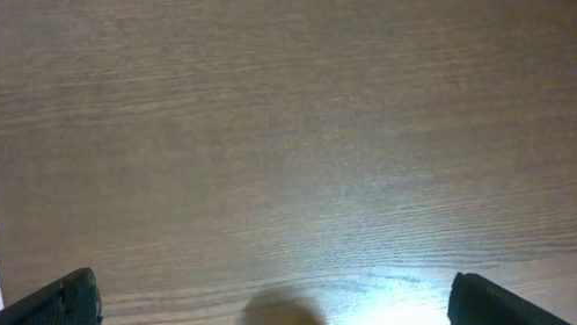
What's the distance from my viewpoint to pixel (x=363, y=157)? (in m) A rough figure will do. 0.32
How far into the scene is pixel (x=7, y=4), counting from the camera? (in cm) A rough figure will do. 27
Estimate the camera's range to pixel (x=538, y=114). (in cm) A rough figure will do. 34
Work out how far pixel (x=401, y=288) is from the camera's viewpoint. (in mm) 338
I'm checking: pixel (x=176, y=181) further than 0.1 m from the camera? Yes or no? Yes
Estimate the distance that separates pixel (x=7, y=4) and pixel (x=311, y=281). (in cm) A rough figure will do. 32
